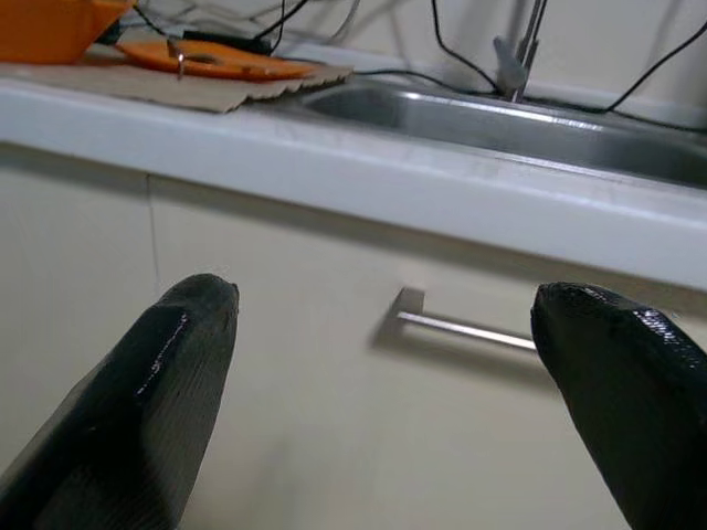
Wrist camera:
Is it point 629,383 or point 402,108 that's farther from the camera? point 402,108
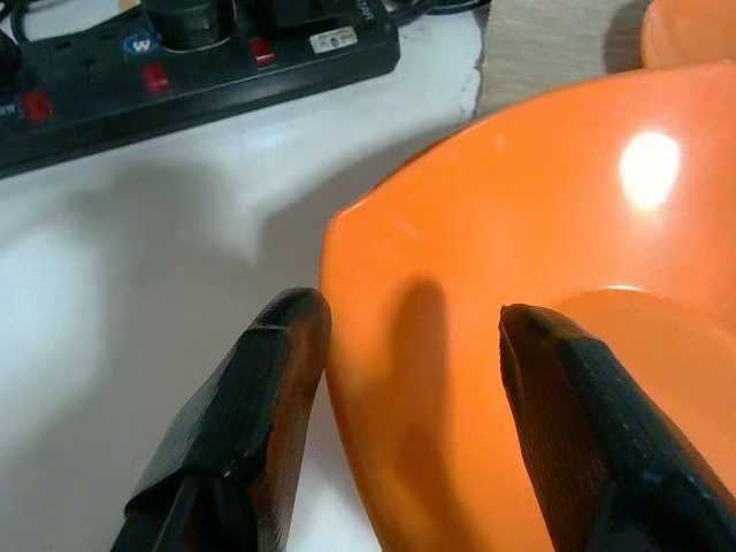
Is it point 451,35 or point 373,35 that's farther from the camera? point 451,35
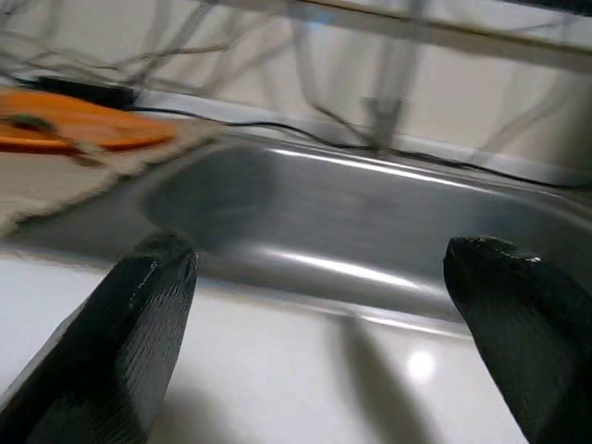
Is it point 146,86 or point 289,315 that's farther from the camera? point 146,86
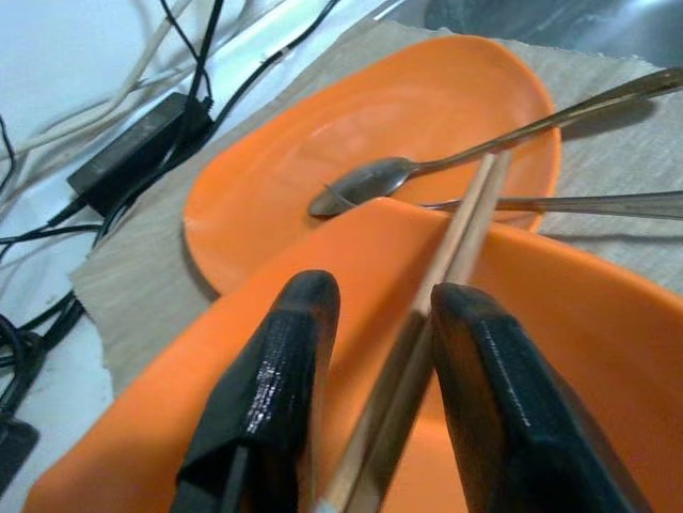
Is it point 200,291 or point 57,252 that's farther from the camera? point 57,252
